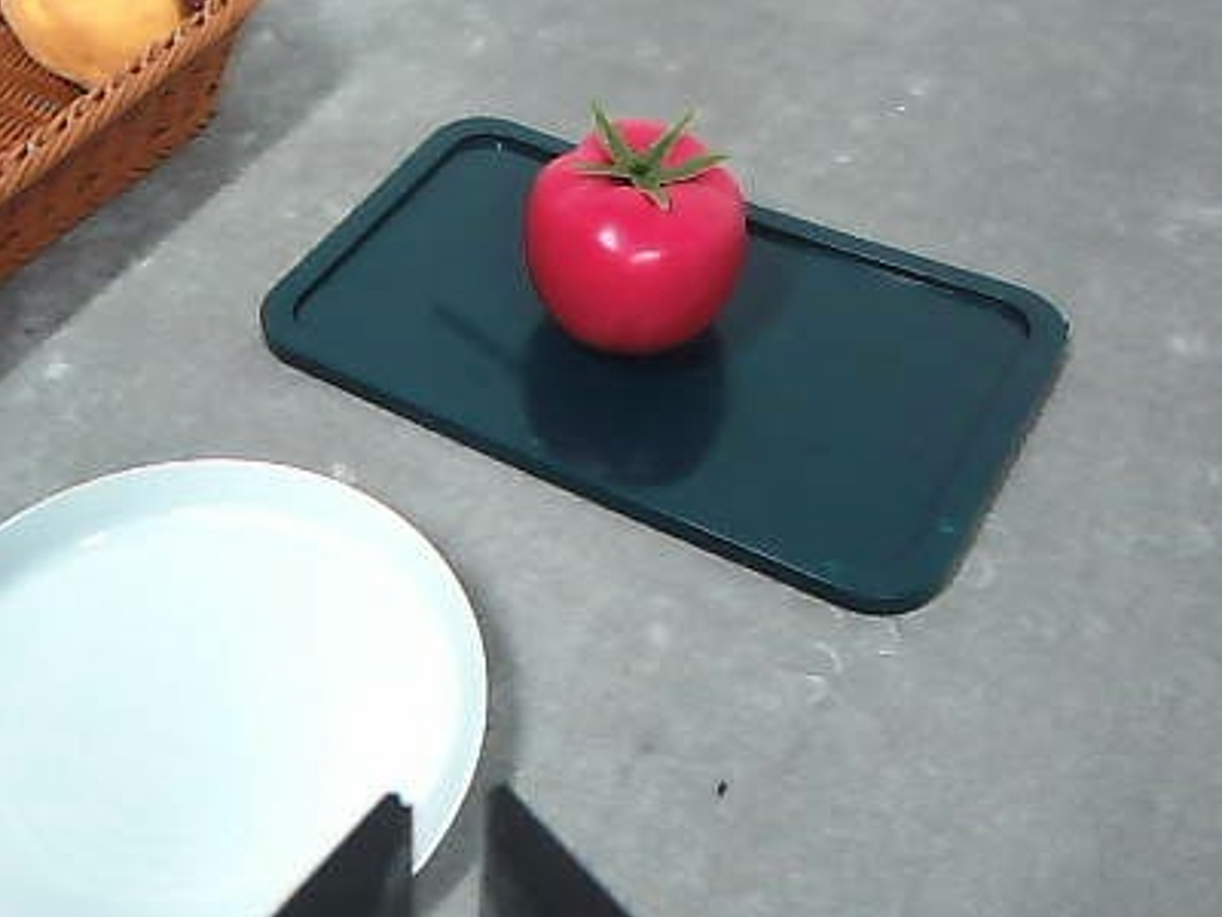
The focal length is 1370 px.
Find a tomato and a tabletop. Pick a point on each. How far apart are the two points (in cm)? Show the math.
Tomato: at (636, 243), depth ≈ 45.5 cm
Tabletop: at (1089, 790), depth ≈ 39.0 cm
Gap across the image ≈ 20.4 cm
Depth gap = 45.5 - 39.0 = 6.5 cm
Distance = sqrt(gap across the image^2 + depth gap^2) = sqrt(20.4^2 + 6.5^2) = 21.4 cm
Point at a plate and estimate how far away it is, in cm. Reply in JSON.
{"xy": [166, 729], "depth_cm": 41.1}
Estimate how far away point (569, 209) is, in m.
0.464
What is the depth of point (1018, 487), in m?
0.462
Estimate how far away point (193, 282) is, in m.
0.547
